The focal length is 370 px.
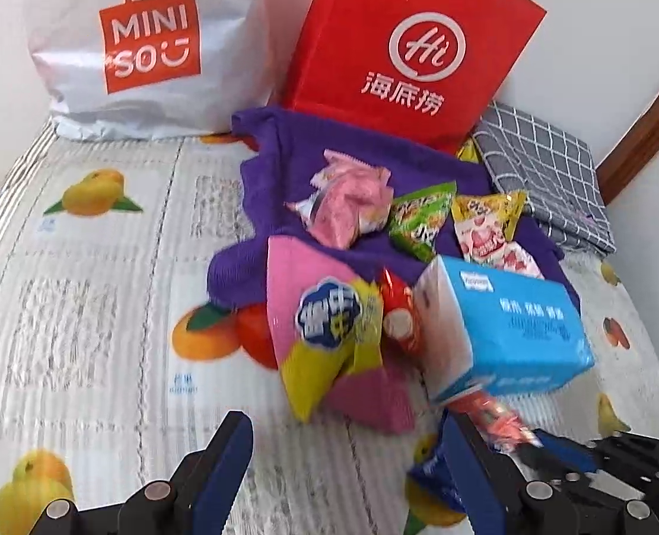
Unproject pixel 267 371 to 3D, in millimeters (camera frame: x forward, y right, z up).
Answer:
(212, -38, -62)

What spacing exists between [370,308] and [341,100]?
0.279 m

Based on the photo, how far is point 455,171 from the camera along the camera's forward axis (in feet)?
1.430

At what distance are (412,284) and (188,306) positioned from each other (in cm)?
16.2

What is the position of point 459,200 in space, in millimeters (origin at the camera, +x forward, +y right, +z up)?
(396, 147, 80)

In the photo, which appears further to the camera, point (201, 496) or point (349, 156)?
point (349, 156)

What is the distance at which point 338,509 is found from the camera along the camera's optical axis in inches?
6.60

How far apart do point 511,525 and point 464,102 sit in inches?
17.02

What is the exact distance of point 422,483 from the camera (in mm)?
189

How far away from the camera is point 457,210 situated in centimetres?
39.1

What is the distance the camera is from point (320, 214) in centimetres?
27.7

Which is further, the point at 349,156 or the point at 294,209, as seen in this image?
the point at 349,156

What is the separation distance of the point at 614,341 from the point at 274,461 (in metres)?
0.465

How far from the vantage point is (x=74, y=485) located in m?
0.129

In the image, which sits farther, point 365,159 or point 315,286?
point 365,159

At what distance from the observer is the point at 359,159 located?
1.291 feet

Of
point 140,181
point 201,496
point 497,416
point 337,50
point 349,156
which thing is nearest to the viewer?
point 201,496

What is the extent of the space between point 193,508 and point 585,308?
49.9 cm

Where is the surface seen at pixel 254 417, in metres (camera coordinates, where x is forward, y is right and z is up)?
(0.191, -0.043, -0.084)

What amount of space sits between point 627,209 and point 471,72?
0.558 meters

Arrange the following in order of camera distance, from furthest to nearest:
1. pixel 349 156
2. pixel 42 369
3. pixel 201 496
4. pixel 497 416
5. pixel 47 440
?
pixel 349 156 → pixel 497 416 → pixel 42 369 → pixel 47 440 → pixel 201 496

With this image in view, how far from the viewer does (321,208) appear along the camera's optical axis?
0.278 meters

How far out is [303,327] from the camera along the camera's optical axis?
7.28 inches
